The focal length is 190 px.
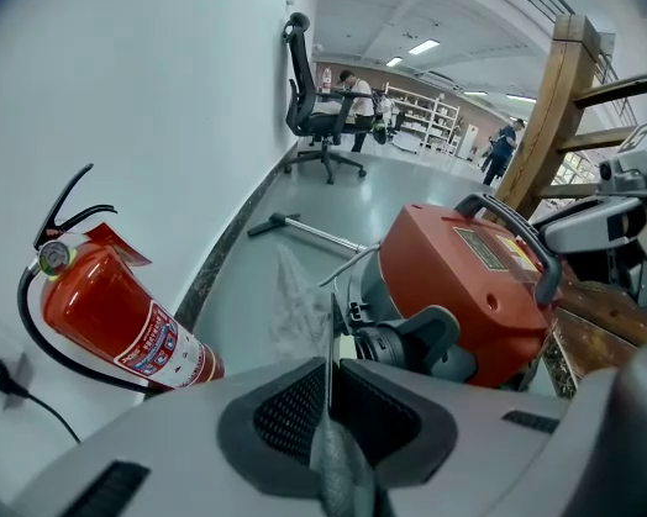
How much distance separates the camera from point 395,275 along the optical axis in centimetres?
16.9

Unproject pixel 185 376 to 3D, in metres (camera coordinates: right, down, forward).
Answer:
(-0.262, 0.218, 0.265)

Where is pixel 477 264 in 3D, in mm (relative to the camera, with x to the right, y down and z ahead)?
(124, 3, 124)

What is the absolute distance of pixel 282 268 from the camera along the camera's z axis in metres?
0.677

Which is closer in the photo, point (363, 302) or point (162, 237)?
point (363, 302)

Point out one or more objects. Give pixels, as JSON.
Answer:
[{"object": "thin see-through sheet", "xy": [335, 452]}]

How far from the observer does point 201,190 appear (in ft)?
1.667

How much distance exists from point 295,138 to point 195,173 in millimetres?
1668

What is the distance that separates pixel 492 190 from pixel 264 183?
11.229 ft

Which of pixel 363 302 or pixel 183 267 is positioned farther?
pixel 183 267

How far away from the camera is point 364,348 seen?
12.3cm

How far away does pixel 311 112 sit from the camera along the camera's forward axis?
104.2cm

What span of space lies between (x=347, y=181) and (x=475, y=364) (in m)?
1.478

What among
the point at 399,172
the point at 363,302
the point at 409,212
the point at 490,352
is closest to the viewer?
the point at 490,352

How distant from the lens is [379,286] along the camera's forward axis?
0.625 feet

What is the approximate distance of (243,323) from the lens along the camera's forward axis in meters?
0.508

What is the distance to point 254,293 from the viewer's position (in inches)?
23.21

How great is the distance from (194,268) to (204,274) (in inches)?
1.79
